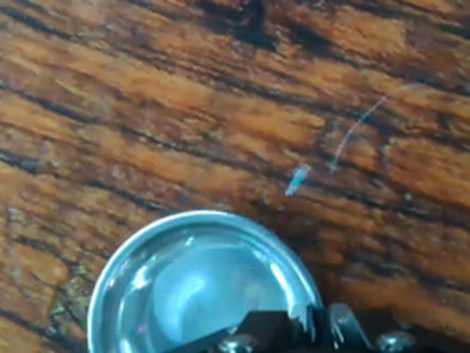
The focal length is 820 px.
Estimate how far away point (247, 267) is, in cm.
24.1
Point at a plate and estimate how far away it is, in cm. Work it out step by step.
Location: (180, 295)
Endpoints: (88, 307), (294, 256)
Size in pixels = √((294 − 88)² + (307 − 256)²) = 212 px
Actual size ≈ 6.1 cm
Distance = focal length × actual size / size in pixels = 820 × 6.1 / 212 = 23.6 cm
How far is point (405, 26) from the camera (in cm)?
26.8
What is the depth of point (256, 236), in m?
0.236
